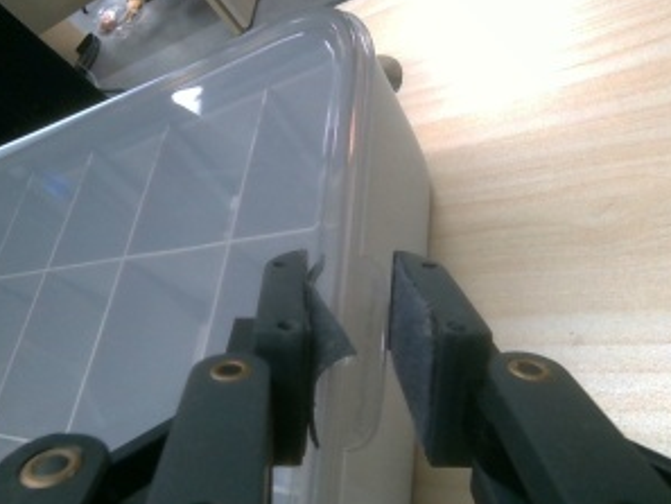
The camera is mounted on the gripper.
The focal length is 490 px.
**Question:** Please compare the point at (525, 204) and the point at (419, 93) and say which is nearer to the camera.
**Answer:** The point at (525, 204).

**Question:** Please compare the point at (529, 188) and the point at (145, 10) and say which is nearer to the camera.
**Answer:** The point at (529, 188).

**Question:** Please compare the point at (462, 346) and the point at (602, 265) and say which is nearer to the camera.
**Answer:** The point at (462, 346).

**Question:** The point at (493, 75) is how far from the camera? Measure in cm.
**Answer:** 21.9 centimetres.

**Question:** Give the 3D distance separating the point at (529, 188) and the point at (419, 93). Measure in cm.
**Answer:** 7.8 centimetres.

**Question:** Estimate, in the real 3D scene, the distance from the point at (145, 10) to the point at (462, 346). Measure in cm.
**Answer:** 243.4 centimetres.

